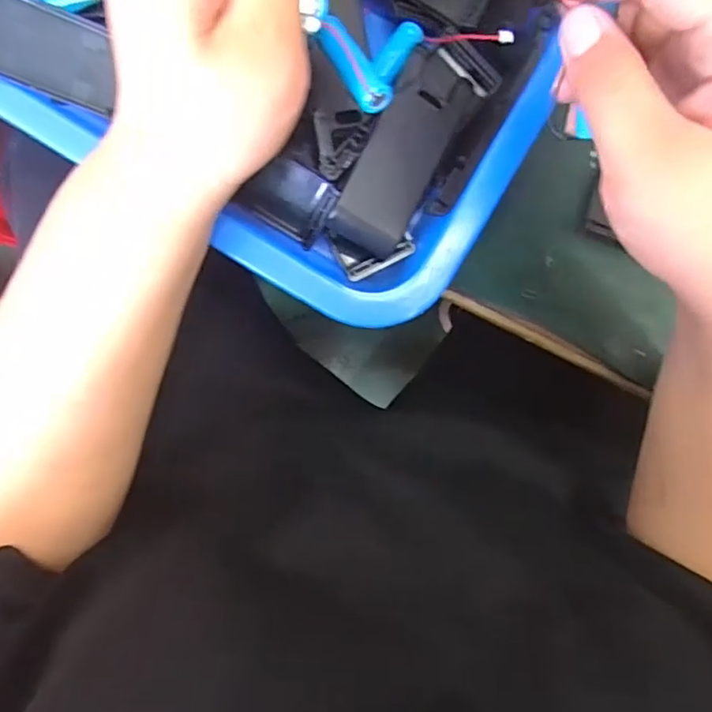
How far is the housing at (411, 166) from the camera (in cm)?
28.9
